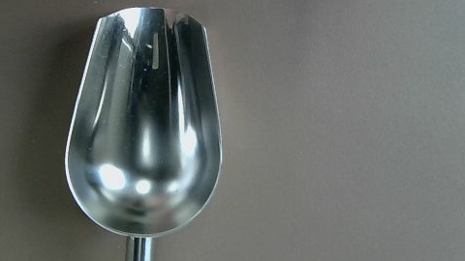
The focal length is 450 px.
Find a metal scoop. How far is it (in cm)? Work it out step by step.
Pixel: (143, 156)
Edge pixels: (66, 158), (213, 190)
Apparent span = sqrt((213 - 66)**2 + (190 - 158)**2) = 150 px
True span ~ 9.4 cm
Depth = focal length * true span / apparent span = 450 * 9.4 / 150 = 28.2 cm
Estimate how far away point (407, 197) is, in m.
0.322
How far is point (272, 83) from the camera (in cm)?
31.3
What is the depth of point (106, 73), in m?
0.291
